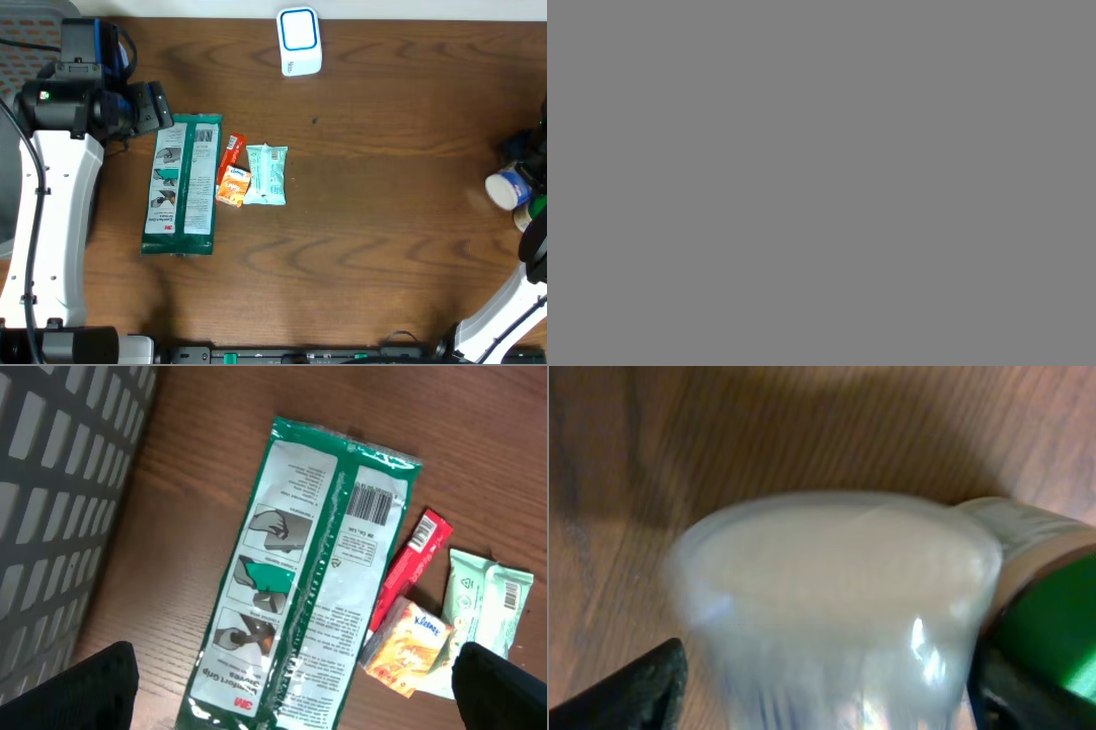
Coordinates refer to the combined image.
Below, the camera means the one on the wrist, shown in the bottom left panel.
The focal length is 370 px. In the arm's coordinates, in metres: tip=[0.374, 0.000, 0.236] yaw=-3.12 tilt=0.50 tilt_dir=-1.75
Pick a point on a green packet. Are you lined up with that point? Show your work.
Green packet: pixel (308, 576)
Going straight down, the gripper lands at: (264, 578)
Offset right in the picture ≈ 0.039 m
Offset up in the picture ≈ 0.002 m
Picture right, in the arm's axes = (cos(yaw), sin(yaw)) = (cos(-3.12), sin(-3.12)) = (-1.000, -0.022)
Picture up, in the arm's axes = (-sin(yaw), cos(yaw)) = (0.022, -1.000)
Move = offset right × picture right + offset up × picture up = 0.039 × (-1.000, -0.022) + 0.002 × (0.022, -1.000) = (-0.039, -0.003) m
Goal = tip + move = (0.374, 0.000) + (-0.039, -0.003) = (0.335, -0.003) m
Distance to move = √((-0.039)² + (-0.003)²) = 0.039 m
Lined up (within 0.02 m)? 0.039 ≥ 0.02, so no
